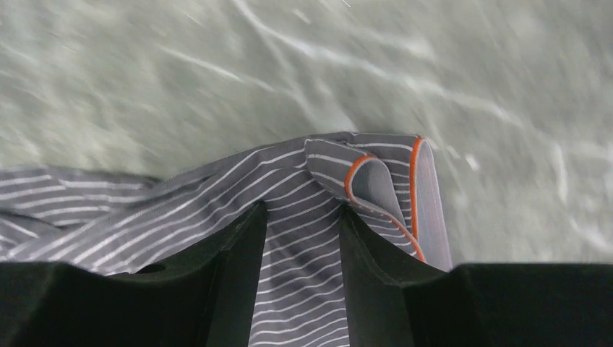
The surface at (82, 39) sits 13 cm from the camera.
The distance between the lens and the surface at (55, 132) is 14 cm.
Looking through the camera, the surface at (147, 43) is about 13 cm away.
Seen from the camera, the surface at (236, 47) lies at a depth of 13 cm.
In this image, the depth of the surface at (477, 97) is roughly 13 cm.
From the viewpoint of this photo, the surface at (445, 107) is 13 cm away.
